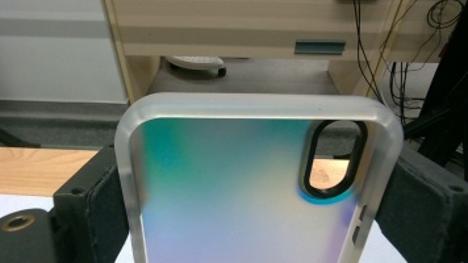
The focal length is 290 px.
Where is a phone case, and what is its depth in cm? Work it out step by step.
Location: (237, 230)
Edges: (124, 192), (381, 192)
Size in pixels = 381 - 124 = 257 px
Real size ≈ 6.9 cm
Depth = focal length × real size / size in pixels = 290 × 6.9 / 257 = 7.8 cm
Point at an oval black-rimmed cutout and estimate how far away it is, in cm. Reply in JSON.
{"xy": [329, 192], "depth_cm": 8.2}
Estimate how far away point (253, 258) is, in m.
0.089
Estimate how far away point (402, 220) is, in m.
0.075
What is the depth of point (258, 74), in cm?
189.7
